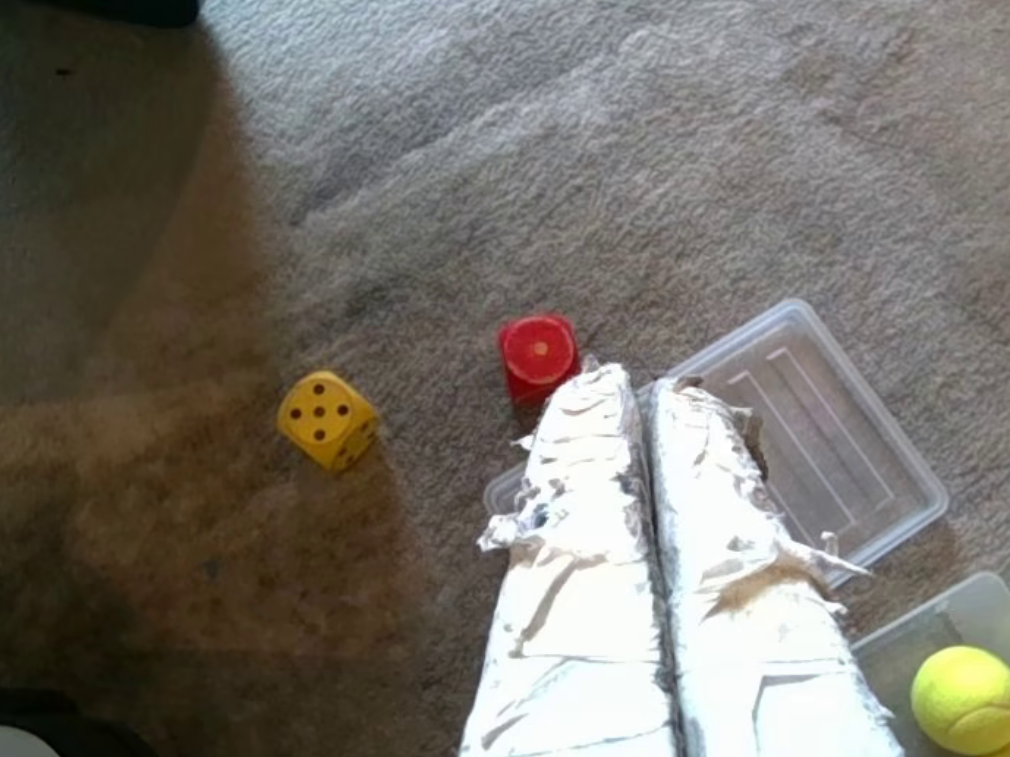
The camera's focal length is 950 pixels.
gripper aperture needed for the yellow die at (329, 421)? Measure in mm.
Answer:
I'd put it at 64 millimetres.
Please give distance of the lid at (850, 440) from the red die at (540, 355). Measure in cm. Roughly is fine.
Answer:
About 22 centimetres apart.
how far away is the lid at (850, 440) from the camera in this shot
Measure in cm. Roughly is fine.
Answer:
Its depth is about 66 centimetres.
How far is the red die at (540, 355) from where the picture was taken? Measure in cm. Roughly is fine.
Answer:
63 centimetres.
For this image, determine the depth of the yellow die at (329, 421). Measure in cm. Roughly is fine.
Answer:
The yellow die at (329, 421) sits about 61 centimetres away.
